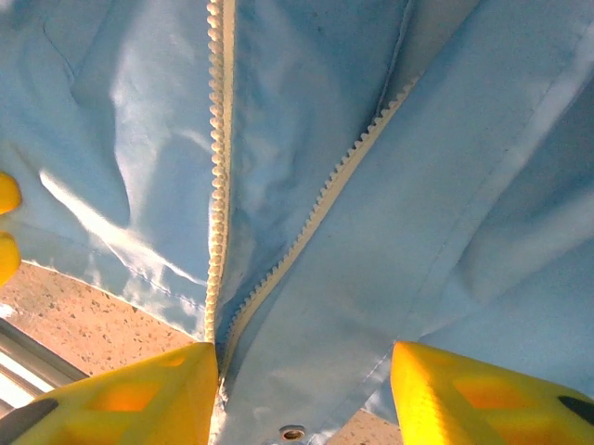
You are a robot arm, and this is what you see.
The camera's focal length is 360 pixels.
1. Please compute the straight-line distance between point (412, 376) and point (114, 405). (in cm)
Roughly 6.1 centimetres.
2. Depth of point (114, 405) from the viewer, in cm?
Roughly 7.1 centimetres.
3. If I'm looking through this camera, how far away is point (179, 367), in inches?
Roughly 3.0 inches.
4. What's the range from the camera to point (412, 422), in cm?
Roughly 7.8 centimetres.
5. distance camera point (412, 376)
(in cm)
Roughly 7.7 centimetres.
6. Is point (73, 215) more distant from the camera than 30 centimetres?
No.
